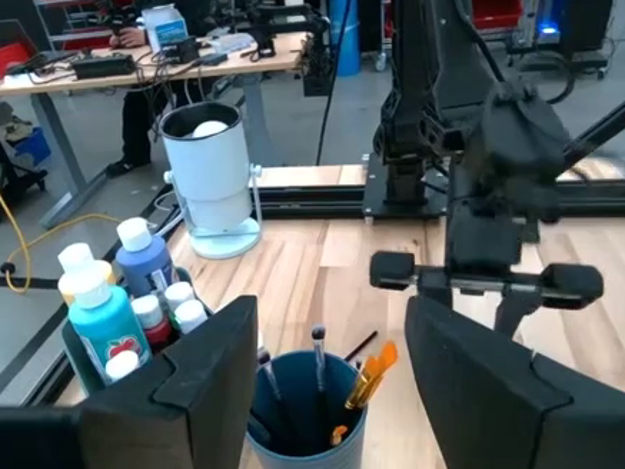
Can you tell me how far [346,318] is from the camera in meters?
0.54

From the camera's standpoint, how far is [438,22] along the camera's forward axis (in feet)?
1.39

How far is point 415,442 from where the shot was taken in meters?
0.41

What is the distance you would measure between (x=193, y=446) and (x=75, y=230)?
2.76m

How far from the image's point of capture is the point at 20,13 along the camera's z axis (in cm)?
446.5

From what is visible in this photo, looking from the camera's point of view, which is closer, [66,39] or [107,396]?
[107,396]

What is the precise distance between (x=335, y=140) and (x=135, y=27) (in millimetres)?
1356

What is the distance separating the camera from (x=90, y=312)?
37.6 cm

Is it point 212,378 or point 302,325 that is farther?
point 302,325

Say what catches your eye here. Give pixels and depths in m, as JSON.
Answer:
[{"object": "cup", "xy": [303, 408], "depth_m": 0.340}]

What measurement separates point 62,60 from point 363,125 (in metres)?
1.89

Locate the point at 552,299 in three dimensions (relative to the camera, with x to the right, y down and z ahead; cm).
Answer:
(20.5, 5.6, 40.3)

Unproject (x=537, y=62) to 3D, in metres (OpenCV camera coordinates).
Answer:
(1.732, -1.334, 3.649)

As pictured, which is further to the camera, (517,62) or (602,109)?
(517,62)

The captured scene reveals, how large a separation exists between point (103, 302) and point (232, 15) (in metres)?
1.86

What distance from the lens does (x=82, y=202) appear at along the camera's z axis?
275.8cm

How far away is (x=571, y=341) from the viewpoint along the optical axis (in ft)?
1.58

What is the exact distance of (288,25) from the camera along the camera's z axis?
75.99 inches
